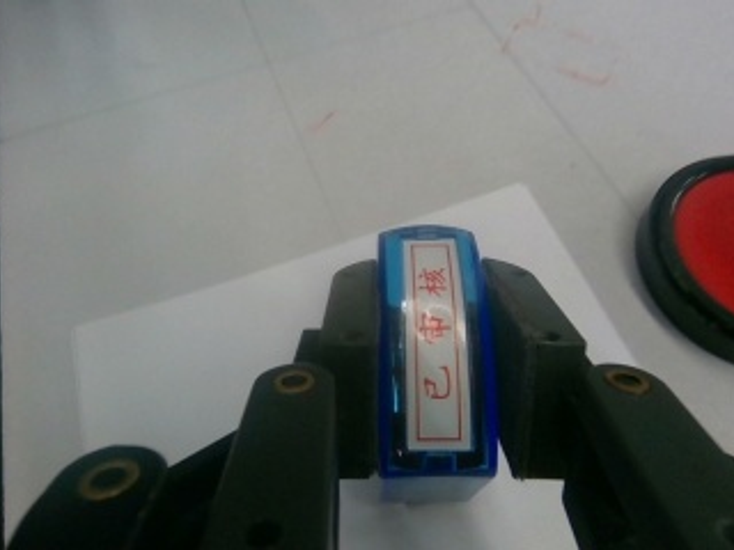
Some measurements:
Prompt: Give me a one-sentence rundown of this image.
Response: A black gripper holds a blue stamp with a red-lettered label over a white sheet of paper, with a round red pad in a black case off to the right.

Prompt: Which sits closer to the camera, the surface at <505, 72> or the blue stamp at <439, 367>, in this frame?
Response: The blue stamp at <439, 367>.

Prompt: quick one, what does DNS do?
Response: Translates domain names to IP addresses

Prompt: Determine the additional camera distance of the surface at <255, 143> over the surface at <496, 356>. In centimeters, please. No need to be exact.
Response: 10 centimeters.

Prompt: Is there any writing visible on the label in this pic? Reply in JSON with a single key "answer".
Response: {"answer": "yes"}

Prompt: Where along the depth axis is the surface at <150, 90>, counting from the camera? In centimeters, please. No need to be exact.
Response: 20 centimeters.

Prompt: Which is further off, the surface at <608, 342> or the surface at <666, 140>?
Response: The surface at <666, 140>.

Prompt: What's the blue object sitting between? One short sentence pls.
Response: It's between the two black gripper jaws.

